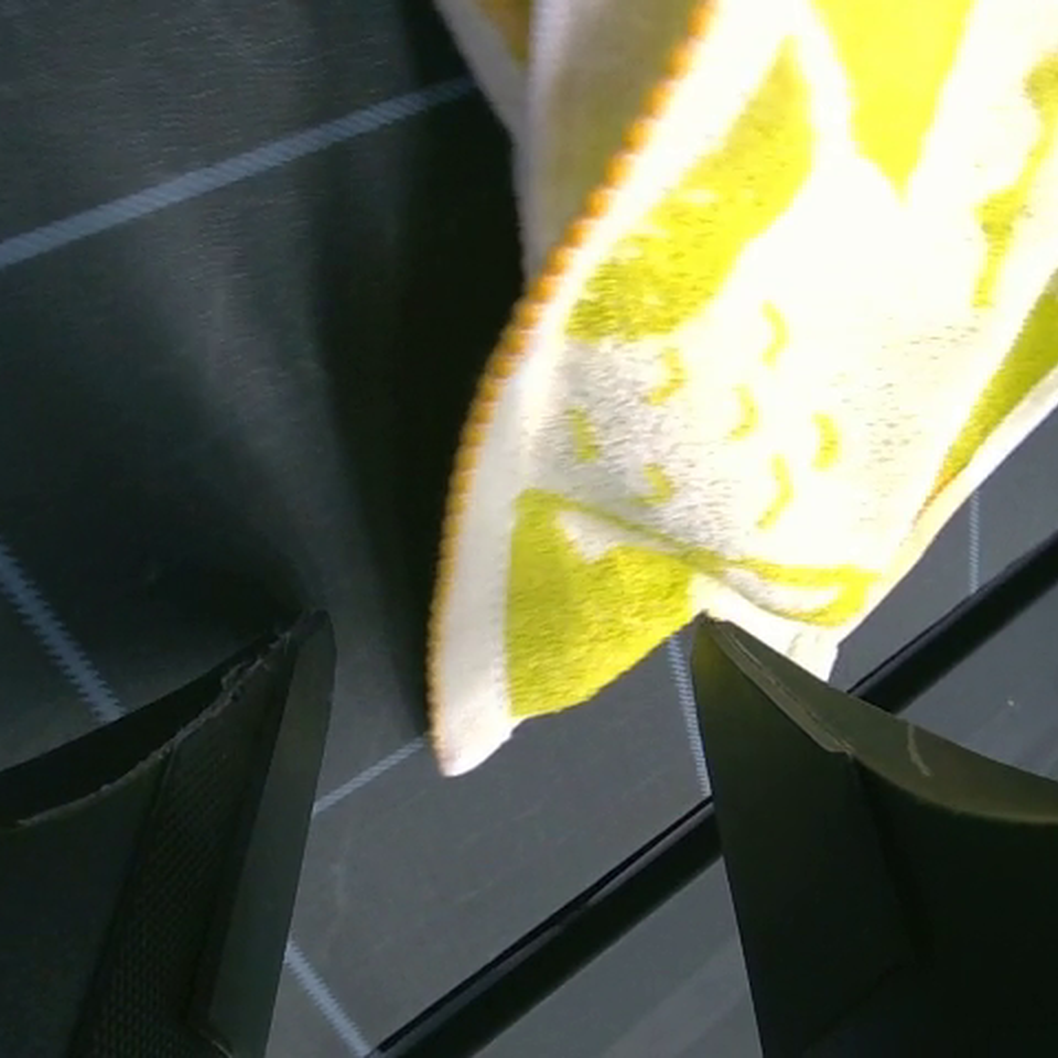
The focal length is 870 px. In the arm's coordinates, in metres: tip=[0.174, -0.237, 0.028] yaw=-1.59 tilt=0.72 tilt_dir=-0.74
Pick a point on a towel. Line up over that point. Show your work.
Towel: at (840, 236)
Spot straight below the gripper: (491, 623)
Error right in the image ~ 0.061 m
Error up in the image ~ 0.065 m
Image right, in the arm's axes = (cos(yaw), sin(yaw)) = (cos(-1.59), sin(-1.59)) = (-0.019, -1.000)
Image up, in the arm's axes = (-sin(yaw), cos(yaw)) = (1.000, -0.019)
Move = error right * image right + error up * image up = 0.061 * (-0.019, -1.000) + 0.065 * (1.000, -0.019) = (0.064, -0.062) m
Goal = tip + move = (0.174, -0.237) + (0.064, -0.062) = (0.238, -0.299) m
Length of the move = sqrt(0.064**2 + (-0.062)**2) = 0.089 m
Already lined up (within 0.02 m)? 0.089 >= 0.02, so no
